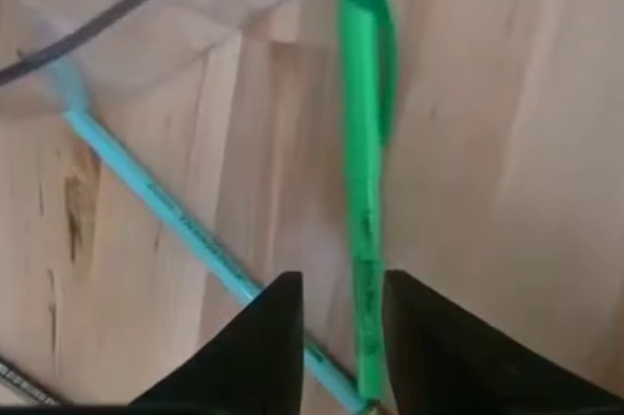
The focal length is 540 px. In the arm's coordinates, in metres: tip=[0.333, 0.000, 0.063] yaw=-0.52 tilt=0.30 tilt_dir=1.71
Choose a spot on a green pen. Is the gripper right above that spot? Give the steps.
Green pen: pixel (362, 150)
Going straight down, the gripper lands at: (368, 233)
Gap right in the image ~ -0.002 m
Gap up in the image ~ 0.026 m
Image right, in the arm's axes = (cos(yaw), sin(yaw)) = (cos(-0.52), sin(-0.52)) = (0.868, -0.497)
Image up, in the arm's axes = (-sin(yaw), cos(yaw)) = (0.497, 0.868)
Move = gap right * image right + gap up * image up = -0.002 * (0.868, -0.497) + 0.026 * (0.497, 0.868) = (0.011, 0.024) m
Target = tip + move = (0.333, 0.000) + (0.011, 0.024) = (0.344, 0.024) m
Distance to move = sqrt(0.011**2 + 0.024**2) = 0.026 m
Lined up (within 0.02 m)? 0.026 >= 0.02, so no
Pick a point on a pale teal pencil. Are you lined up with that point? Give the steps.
Pale teal pencil: pixel (186, 234)
Going straight down, the gripper lands at: (368, 233)
Gap right in the image ~ -0.062 m
Gap up in the image ~ -0.003 m
Image right, in the arm's axes = (cos(yaw), sin(yaw)) = (cos(-0.52), sin(-0.52)) = (0.868, -0.497)
Image up, in the arm's axes = (-sin(yaw), cos(yaw)) = (0.497, 0.868)
Move = gap right * image right + gap up * image up = -0.062 * (0.868, -0.497) + (-0.003) * (0.497, 0.868) = (-0.055, 0.028) m
Target = tip + move = (0.333, 0.000) + (-0.055, 0.028) = (0.278, 0.028) m
Distance to move = sqrt((-0.055)**2 + 0.028**2) = 0.062 m
Lined up (within 0.02 m)? 0.062 >= 0.02, so no
